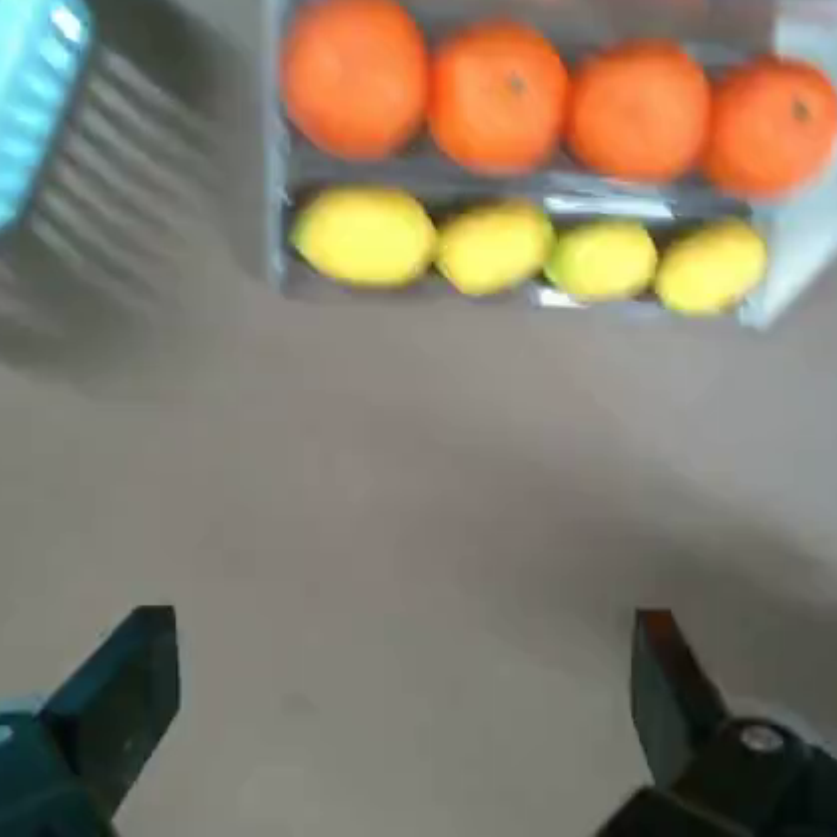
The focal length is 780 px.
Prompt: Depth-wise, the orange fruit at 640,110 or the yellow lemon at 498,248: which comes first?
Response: orange fruit

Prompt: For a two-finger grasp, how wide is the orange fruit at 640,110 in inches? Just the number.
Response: 2.8

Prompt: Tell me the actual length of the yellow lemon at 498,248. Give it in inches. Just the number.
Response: 3.0

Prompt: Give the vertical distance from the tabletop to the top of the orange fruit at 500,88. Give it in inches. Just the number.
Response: 6.1

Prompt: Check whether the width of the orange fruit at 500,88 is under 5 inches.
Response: Yes

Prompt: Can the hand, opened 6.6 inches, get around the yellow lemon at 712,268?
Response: Yes

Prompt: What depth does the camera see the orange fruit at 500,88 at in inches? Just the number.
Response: 14.7

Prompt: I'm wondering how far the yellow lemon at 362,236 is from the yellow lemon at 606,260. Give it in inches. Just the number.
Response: 6.3

